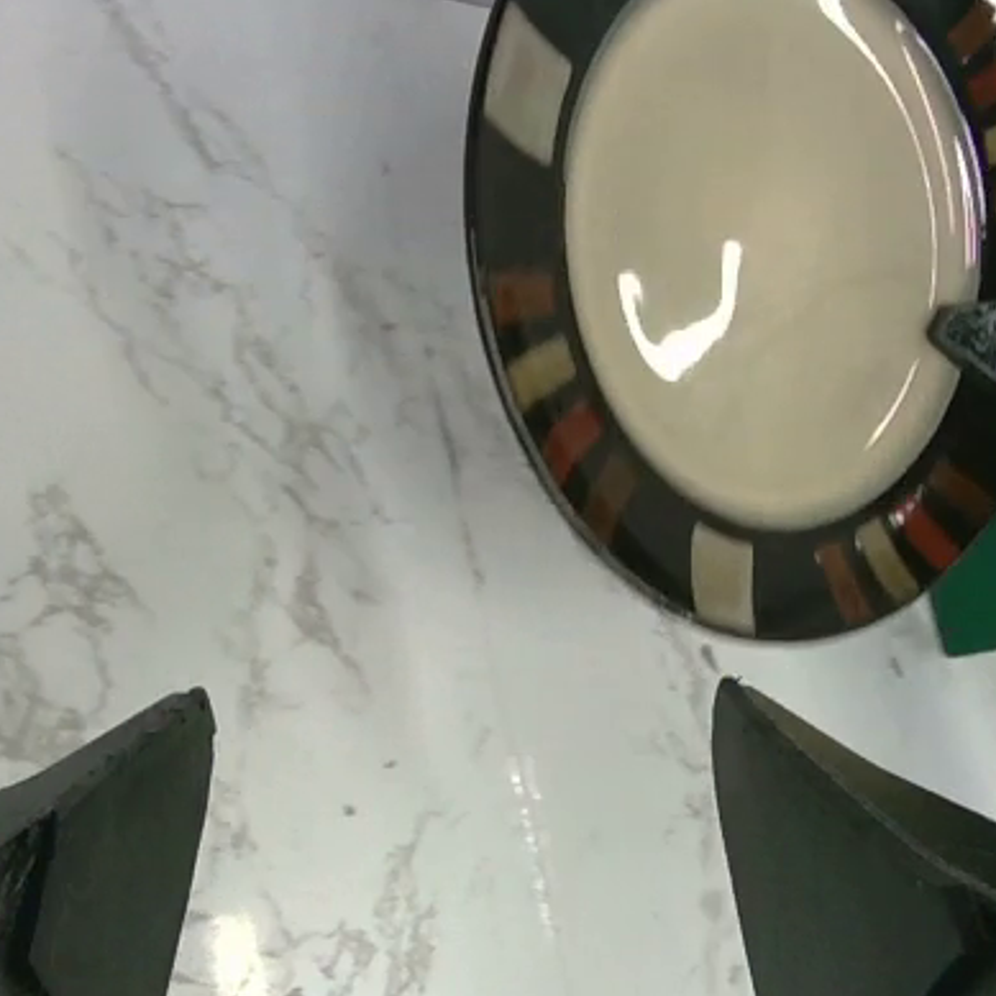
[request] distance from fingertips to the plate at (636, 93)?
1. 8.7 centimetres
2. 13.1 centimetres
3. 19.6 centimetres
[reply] 3
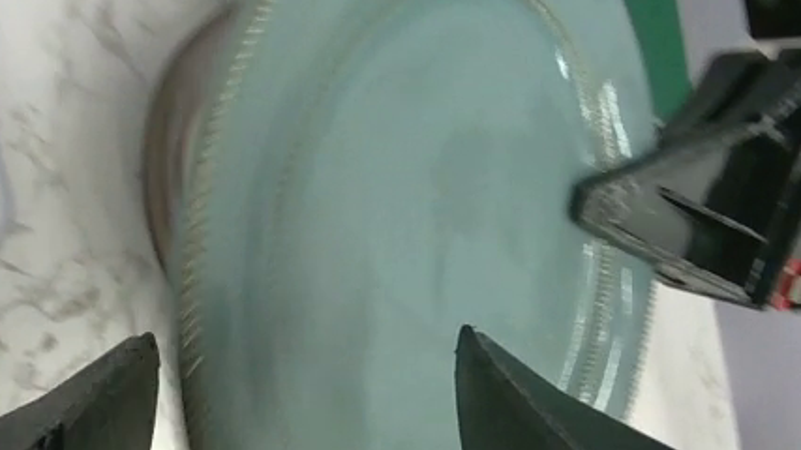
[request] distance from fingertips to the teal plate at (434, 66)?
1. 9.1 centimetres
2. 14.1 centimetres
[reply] 1
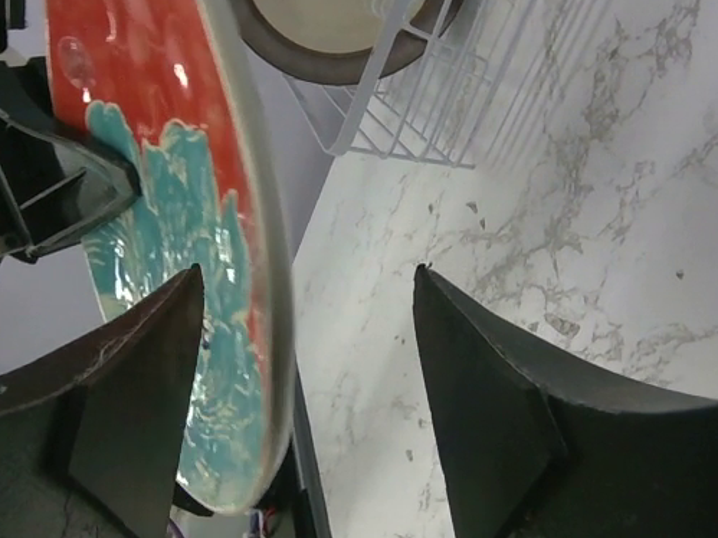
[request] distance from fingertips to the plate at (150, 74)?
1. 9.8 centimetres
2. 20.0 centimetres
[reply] 1
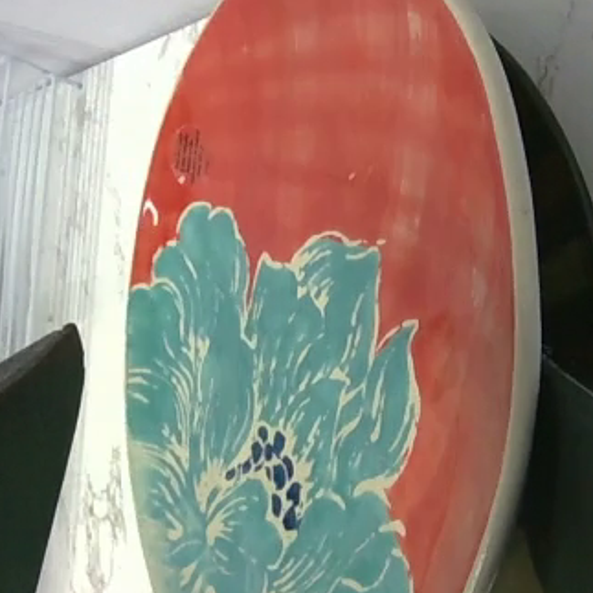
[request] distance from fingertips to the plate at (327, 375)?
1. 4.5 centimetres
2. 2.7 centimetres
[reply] 1
